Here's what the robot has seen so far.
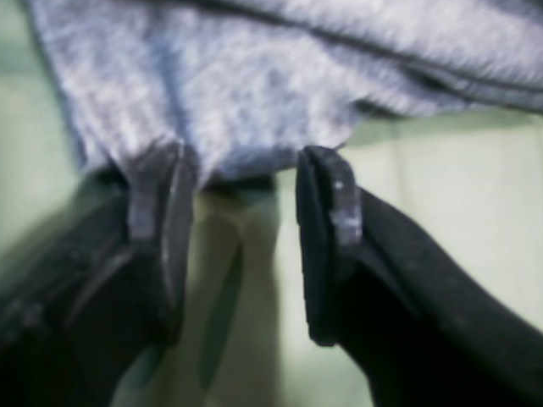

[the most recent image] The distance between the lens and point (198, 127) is 0.113 meters.
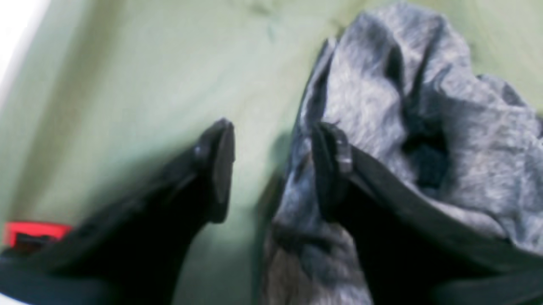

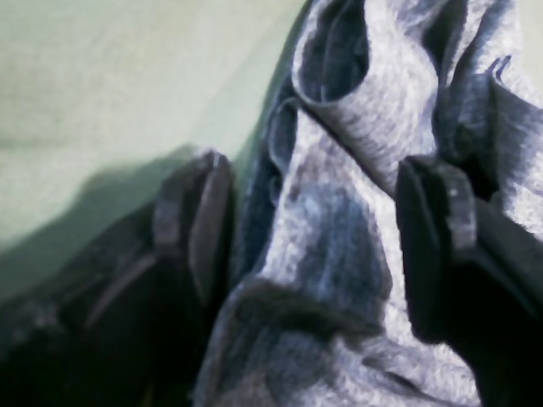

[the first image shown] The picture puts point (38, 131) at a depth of 0.104 meters.
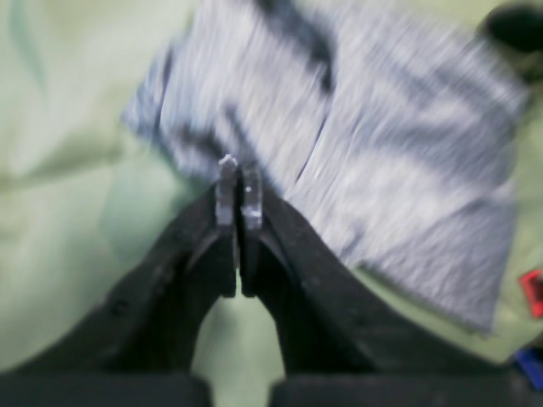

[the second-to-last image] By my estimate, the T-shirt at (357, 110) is 0.120 meters from the camera.
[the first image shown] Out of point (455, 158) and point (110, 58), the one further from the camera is point (455, 158).
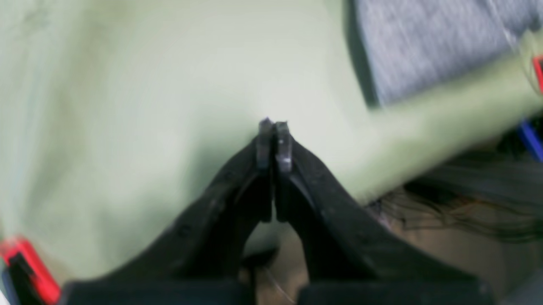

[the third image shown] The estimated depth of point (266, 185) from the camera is 0.122 meters.
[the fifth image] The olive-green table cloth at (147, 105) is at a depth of 0.174 meters.
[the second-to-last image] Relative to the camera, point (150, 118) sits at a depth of 0.189 meters.
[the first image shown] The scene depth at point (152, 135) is 0.111 meters.
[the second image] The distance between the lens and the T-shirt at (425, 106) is 0.129 meters.
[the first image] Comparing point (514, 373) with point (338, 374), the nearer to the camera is point (514, 373).
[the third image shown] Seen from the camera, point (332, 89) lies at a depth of 0.131 meters.
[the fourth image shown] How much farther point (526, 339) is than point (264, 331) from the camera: 0.065 meters.
